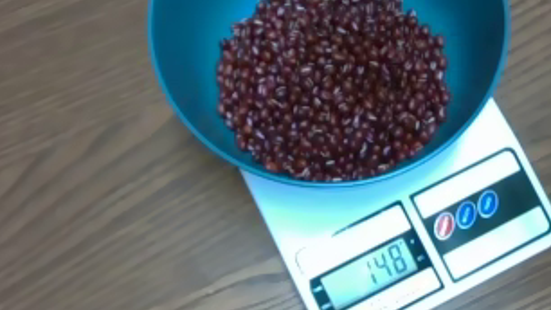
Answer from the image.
Which is closer to where the photo was taken from, the spot at pixel (92, 98) or the smooth round blue bowl at (180, 0)?
Answer: smooth round blue bowl at (180, 0)
What's the camera depth reading for the flat white scale at (418, 258) in metres? Number only.
Answer: 0.320
i need the depth for the spot at pixel (474, 13)
Measure in metres. Number only.
Answer: 0.302
depth of the spot at pixel (107, 285)
Measure in metres. Number only.
Answer: 0.358
How far does the camera sit from the spot at pixel (164, 76) in metres? Number only.
Answer: 0.283
What's the z-distance of the spot at pixel (198, 35) from the camera in metres? Number only.
Answer: 0.328
Please report the distance between the lens and the spot at pixel (456, 2). Measure in metres. Number only.
Answer: 0.316
If I'm looking through this camera, how far away is the spot at pixel (224, 294) in metres? Number only.
Answer: 0.347
